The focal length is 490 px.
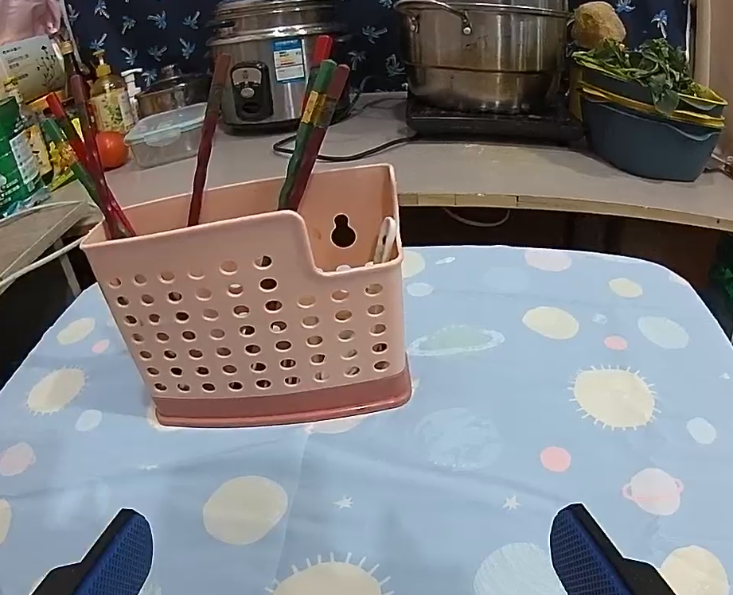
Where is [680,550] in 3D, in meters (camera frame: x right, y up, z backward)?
(0.177, -0.131, -0.204)

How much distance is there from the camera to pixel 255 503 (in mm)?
264

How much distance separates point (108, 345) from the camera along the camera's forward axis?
41.8 cm

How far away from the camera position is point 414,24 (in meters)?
0.668

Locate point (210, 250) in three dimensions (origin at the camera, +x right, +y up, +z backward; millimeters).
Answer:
(-82, 26, -252)

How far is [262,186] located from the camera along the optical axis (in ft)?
0.983

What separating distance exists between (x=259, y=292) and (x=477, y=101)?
1.887 feet

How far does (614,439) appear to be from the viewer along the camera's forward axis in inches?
10.92

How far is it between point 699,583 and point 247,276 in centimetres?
30.2

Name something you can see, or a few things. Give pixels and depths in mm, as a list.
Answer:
- steel steamer pot [481,14]: 607 mm
- pink perforated utensil holder [246,309]: 278 mm
- rice cooker [274,62]: 755 mm
- blue planet-print cloth [508,440]: 287 mm

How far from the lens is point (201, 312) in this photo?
0.274m

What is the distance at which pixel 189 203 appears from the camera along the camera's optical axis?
0.992 feet

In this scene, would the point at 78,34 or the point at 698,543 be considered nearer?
the point at 698,543

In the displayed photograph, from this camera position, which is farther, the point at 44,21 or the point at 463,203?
the point at 44,21

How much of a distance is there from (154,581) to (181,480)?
7.2cm

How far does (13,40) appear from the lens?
82.4 centimetres

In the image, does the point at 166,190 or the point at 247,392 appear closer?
the point at 247,392

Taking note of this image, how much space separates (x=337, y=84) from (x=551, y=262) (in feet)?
0.995
